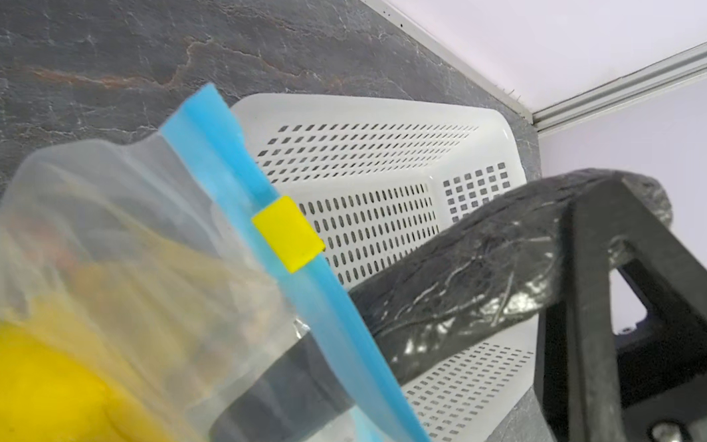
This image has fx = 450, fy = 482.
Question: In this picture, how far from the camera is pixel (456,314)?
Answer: 11.2 centimeters, roughly.

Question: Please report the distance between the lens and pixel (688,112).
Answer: Roughly 65.4 centimeters.

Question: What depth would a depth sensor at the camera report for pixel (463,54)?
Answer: It's about 66.4 centimeters away.

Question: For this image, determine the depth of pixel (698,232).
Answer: Pixel (698,232) sits about 62.5 centimeters away.

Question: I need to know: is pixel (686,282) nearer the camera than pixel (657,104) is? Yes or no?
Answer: Yes

